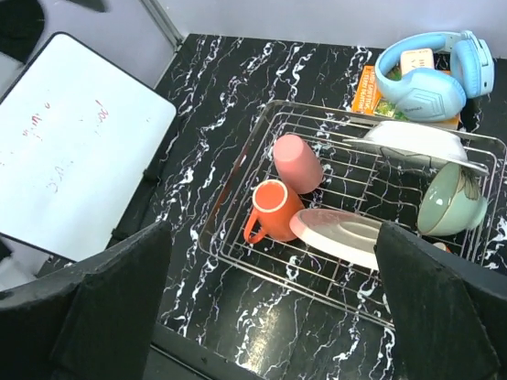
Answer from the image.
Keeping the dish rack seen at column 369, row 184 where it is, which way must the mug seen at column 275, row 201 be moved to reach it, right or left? Right
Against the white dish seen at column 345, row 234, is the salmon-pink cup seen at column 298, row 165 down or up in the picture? Up
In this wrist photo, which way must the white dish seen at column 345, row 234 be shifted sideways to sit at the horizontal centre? Left
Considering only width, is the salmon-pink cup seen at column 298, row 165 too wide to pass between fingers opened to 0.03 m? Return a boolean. True
